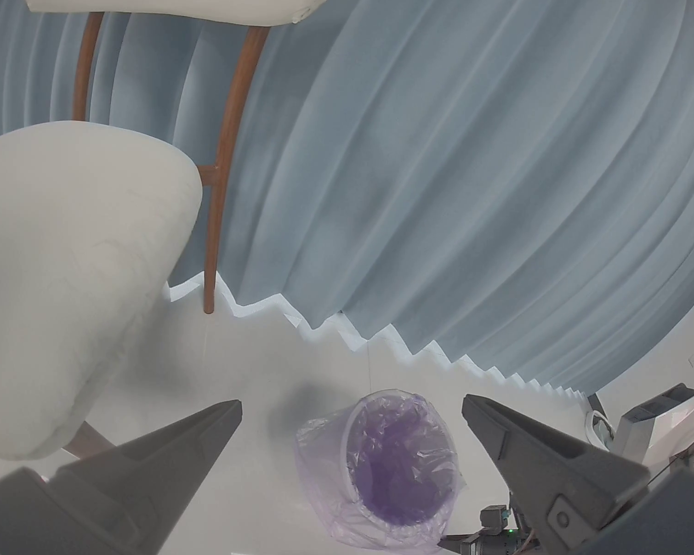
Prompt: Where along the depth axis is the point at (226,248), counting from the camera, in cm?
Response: Approximately 58.5 cm.

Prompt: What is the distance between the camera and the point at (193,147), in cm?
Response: 35.4 cm, roughly.

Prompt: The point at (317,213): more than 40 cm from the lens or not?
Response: yes

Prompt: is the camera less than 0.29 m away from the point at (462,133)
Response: no

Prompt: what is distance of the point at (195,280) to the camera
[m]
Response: Somewhere near 0.613 m.

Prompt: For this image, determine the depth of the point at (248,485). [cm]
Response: 34.5 cm, roughly.

